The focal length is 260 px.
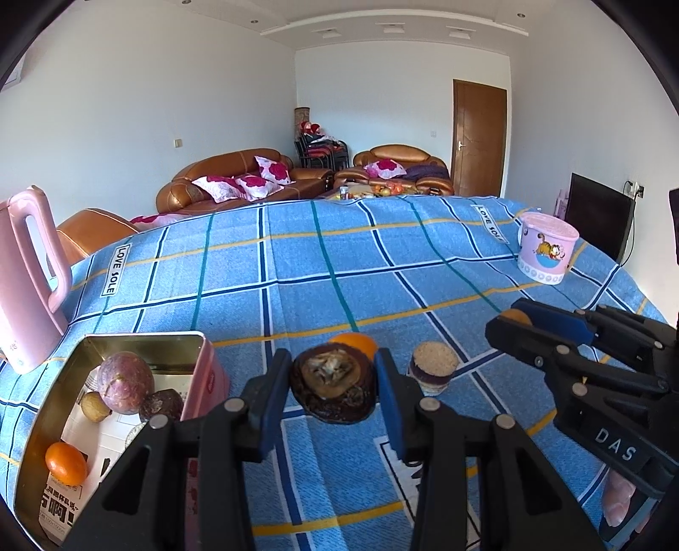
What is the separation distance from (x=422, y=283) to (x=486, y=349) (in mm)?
112

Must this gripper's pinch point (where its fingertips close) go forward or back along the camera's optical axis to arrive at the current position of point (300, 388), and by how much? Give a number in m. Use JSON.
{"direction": "back", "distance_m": 0.027}

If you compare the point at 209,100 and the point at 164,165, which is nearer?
the point at 164,165

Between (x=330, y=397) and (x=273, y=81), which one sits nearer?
(x=330, y=397)

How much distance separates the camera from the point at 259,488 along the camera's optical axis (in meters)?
0.11

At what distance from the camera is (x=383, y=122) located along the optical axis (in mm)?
3397

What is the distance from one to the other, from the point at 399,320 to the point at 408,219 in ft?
0.64

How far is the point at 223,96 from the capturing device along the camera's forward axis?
2.25 metres

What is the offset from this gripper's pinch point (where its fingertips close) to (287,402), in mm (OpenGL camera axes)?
(-30, -43, -35)

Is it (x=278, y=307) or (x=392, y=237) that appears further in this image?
(x=392, y=237)

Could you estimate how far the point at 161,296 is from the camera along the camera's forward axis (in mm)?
265

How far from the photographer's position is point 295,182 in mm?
2854

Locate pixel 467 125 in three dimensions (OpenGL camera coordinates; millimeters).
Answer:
(2086, 2530, -2996)

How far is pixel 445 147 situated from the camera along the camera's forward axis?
10.825 feet

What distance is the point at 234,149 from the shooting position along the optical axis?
2.71 meters

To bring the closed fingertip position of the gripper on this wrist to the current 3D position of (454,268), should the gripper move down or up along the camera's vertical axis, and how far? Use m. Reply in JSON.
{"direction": "up", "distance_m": 0.063}

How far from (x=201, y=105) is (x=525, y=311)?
3.20 m

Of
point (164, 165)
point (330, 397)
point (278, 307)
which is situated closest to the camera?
point (330, 397)

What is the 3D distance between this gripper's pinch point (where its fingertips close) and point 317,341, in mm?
88

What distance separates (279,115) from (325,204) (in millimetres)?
3972

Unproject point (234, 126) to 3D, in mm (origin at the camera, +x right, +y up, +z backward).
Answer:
(-1208, 2039, -2594)

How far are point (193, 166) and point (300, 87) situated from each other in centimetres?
276.9

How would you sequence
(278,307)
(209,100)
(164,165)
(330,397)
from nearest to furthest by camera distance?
1. (330,397)
2. (278,307)
3. (164,165)
4. (209,100)

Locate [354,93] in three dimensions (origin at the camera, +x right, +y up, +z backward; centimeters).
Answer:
(36.5, 314.4, -326.6)

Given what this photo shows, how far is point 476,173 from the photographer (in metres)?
3.35

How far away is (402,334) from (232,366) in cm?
14.8

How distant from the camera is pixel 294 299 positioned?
26.3 cm
